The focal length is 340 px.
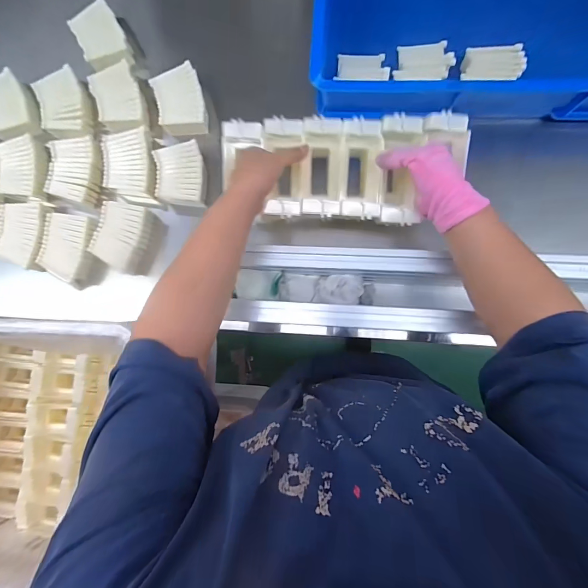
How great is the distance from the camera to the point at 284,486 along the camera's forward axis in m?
0.225

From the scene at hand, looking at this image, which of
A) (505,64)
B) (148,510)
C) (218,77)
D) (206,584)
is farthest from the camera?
(218,77)

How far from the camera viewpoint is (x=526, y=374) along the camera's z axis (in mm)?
283

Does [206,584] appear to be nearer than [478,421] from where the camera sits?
Yes

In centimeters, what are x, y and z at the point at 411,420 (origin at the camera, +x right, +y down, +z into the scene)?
(9.2, 9.9, 26.3)

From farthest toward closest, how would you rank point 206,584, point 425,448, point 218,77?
point 218,77 > point 425,448 > point 206,584

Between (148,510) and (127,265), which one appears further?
(127,265)

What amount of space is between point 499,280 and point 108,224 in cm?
59.2

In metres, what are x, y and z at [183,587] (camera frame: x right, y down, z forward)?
(-0.057, 0.152, 0.173)

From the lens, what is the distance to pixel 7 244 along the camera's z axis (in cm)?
61.5

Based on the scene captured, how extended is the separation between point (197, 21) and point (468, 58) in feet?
6.078

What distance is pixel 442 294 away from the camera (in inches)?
23.93

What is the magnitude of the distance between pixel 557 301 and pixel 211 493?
1.062 ft

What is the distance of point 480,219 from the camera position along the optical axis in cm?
34.7

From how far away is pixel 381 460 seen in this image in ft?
0.791

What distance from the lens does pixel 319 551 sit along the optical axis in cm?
18.7

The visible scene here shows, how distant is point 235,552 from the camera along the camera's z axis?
18.6 cm

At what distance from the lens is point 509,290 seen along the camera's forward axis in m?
0.330

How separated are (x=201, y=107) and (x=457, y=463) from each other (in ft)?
2.022

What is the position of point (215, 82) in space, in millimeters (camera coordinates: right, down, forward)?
(-478, -1287, 2043)

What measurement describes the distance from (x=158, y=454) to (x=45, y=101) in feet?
2.299

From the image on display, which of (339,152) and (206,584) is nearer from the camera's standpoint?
(206,584)

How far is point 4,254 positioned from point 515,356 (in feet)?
2.624
